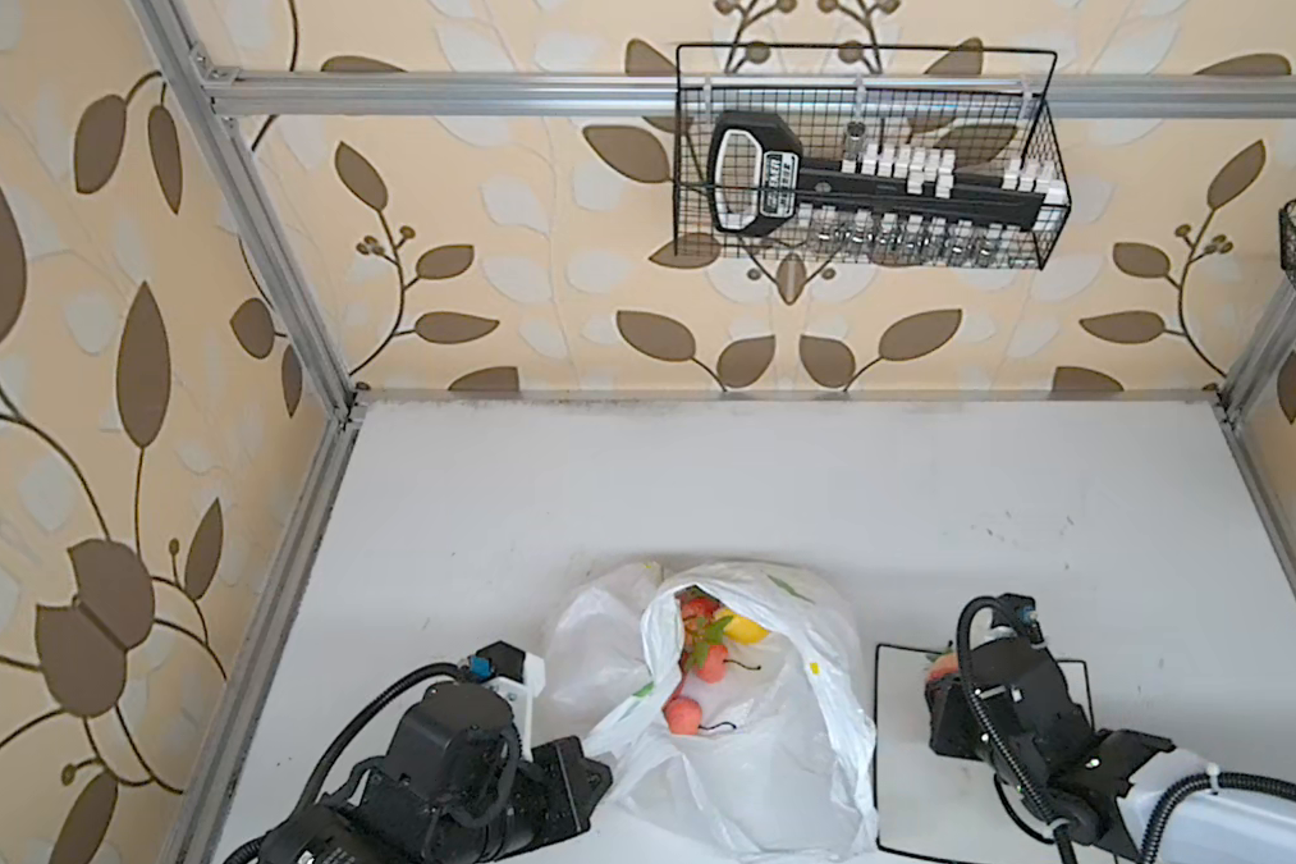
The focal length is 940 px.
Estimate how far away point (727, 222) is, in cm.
90.9
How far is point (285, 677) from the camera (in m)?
0.994
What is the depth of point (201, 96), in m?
0.934
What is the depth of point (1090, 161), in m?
1.005
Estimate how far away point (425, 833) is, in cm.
54.3
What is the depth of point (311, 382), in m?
1.221
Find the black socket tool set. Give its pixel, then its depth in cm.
(870, 197), 85.9 cm
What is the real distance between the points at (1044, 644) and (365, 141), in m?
0.845
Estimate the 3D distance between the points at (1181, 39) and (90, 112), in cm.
99.3
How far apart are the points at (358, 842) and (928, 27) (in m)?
0.840
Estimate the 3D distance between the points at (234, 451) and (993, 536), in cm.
86.4
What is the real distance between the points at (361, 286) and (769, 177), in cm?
56.6
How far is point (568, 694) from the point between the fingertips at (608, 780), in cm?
10.7
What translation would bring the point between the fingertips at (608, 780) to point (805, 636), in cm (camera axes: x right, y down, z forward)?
15.7, -11.1, 1.5
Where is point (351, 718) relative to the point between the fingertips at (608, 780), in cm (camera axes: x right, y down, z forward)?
-18.3, -6.1, -5.0
